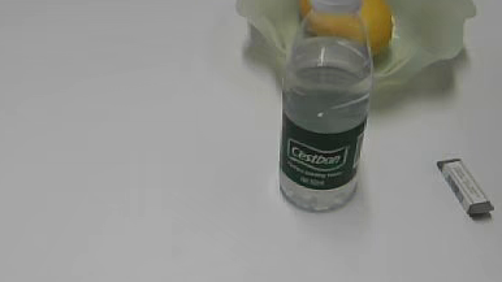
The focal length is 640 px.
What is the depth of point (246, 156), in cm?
51.6
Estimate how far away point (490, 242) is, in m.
0.459
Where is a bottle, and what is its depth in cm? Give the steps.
Pixel: (328, 76)
Edge pixels: (283, 81), (370, 89)
Size in the image = √((370 - 283)² + (89 - 81)²) = 87 px
Real size ≈ 5.6 cm
Distance = focal length · real size / size in the image = 640 · 5.6 / 87 = 41.2 cm
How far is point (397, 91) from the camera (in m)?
0.575
